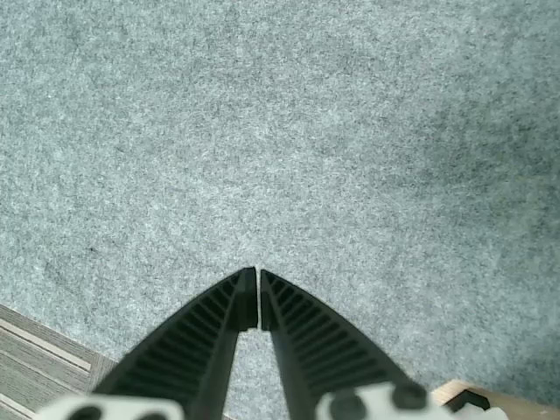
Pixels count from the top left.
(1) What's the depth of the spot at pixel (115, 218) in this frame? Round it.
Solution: 24 cm.
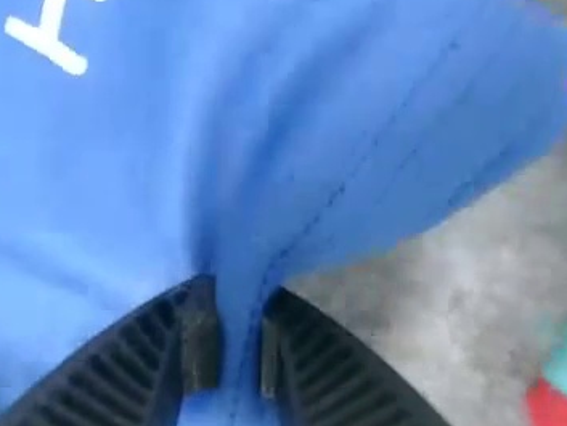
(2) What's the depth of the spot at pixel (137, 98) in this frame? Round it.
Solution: 15 cm.
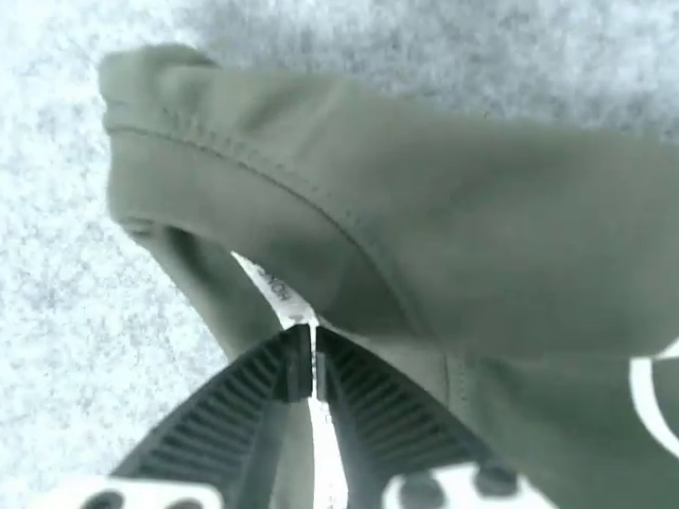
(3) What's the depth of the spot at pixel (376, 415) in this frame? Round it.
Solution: 11 cm.
